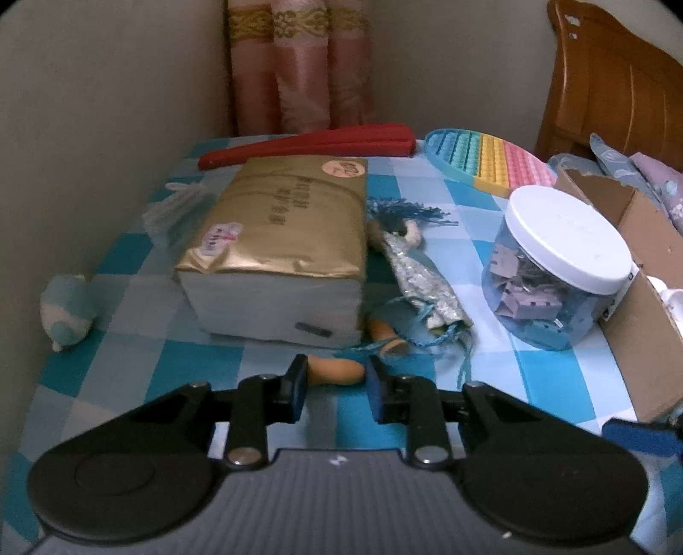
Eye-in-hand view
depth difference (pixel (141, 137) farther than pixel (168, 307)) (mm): 71
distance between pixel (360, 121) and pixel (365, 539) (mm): 665
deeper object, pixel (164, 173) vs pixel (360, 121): pixel (360, 121)
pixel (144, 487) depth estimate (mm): 42
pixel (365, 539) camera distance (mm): 37
